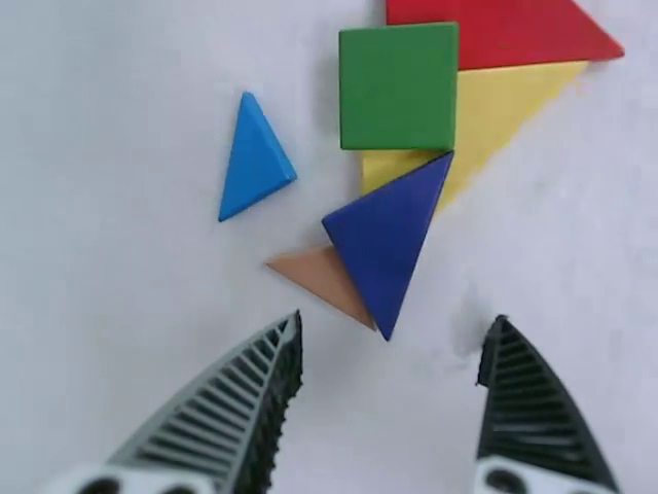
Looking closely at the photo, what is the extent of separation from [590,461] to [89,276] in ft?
0.637

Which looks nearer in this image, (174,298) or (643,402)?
(643,402)

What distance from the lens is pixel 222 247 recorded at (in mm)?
184

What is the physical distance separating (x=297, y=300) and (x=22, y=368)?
14.8 centimetres

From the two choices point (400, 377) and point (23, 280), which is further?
point (23, 280)

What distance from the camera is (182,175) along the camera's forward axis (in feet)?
0.594

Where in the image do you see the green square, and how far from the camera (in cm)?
(400, 86), 13.7 cm

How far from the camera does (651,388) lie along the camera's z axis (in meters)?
0.156

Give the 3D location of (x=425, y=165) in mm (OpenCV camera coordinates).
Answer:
(30, -26, 146)

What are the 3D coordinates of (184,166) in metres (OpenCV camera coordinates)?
(-0.056, -0.031, 0.180)

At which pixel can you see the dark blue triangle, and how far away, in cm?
(391, 232), 15.2 cm

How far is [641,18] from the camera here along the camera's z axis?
134 millimetres

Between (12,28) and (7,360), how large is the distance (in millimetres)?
152

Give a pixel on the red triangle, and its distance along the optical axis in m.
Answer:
[499, 31], 0.137 m

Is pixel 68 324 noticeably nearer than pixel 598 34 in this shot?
No

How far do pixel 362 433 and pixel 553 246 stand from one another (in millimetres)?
102

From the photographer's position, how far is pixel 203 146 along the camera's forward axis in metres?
0.176

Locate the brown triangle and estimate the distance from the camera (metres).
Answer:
(309, 276), 0.171 metres

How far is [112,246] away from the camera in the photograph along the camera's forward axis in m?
0.196

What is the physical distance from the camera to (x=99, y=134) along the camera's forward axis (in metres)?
0.186

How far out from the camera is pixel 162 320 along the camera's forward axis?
0.199 m
